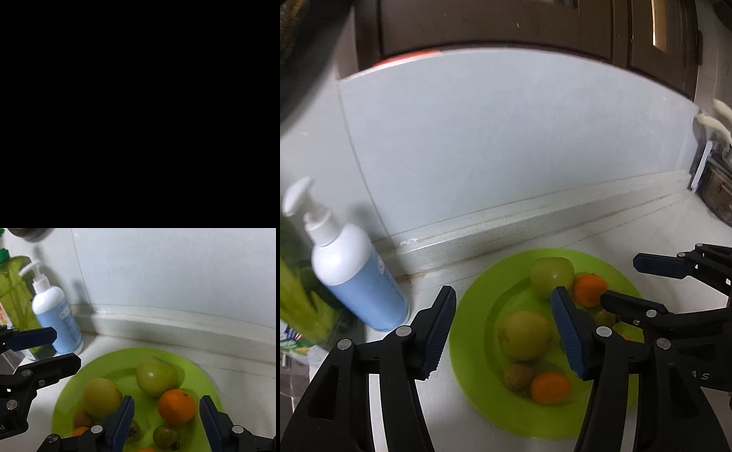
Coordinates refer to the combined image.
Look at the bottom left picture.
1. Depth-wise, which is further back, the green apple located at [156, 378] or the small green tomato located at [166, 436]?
The green apple is deeper.
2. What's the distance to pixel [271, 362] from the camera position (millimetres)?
Its depth is about 193 mm.
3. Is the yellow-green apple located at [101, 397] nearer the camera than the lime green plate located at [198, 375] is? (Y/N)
Y.
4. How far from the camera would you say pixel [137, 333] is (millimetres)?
280 mm.
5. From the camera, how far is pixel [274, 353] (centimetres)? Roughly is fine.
18 cm, roughly.
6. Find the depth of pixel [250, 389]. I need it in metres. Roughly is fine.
Approximately 0.17 m.
